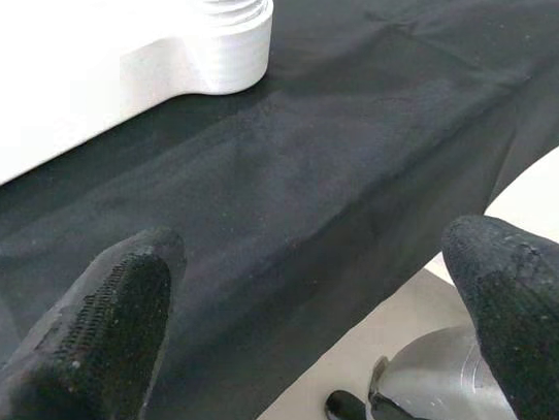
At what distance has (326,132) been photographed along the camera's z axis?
10.20 inches

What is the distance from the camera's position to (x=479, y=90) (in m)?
0.295

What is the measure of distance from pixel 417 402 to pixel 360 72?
0.329m

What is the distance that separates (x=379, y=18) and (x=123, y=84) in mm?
220

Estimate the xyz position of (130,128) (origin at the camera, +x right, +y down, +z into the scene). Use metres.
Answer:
(-0.089, -0.049, 0.252)

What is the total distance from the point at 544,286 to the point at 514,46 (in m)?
0.334

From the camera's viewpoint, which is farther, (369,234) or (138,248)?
(369,234)

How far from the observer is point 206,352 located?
0.192 metres

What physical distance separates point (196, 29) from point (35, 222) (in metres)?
0.129

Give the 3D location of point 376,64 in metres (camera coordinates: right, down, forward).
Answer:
(0.072, -0.107, 0.303)

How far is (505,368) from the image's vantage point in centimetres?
7.7

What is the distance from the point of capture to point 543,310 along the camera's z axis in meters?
0.067

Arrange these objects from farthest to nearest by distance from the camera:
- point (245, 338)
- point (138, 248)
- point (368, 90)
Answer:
1. point (368, 90)
2. point (245, 338)
3. point (138, 248)

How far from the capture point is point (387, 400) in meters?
0.479

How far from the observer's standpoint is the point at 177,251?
0.326 ft

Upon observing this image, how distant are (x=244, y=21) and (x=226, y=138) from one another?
0.066 m

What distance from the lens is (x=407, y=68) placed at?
30.3 cm

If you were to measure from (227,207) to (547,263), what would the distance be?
168 millimetres

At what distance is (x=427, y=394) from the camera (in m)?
0.405

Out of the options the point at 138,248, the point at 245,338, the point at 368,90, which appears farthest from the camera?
the point at 368,90

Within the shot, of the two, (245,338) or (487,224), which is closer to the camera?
(487,224)

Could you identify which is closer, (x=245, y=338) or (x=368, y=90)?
(x=245, y=338)

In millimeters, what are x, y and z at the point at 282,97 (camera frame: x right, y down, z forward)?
(2, -74, 275)
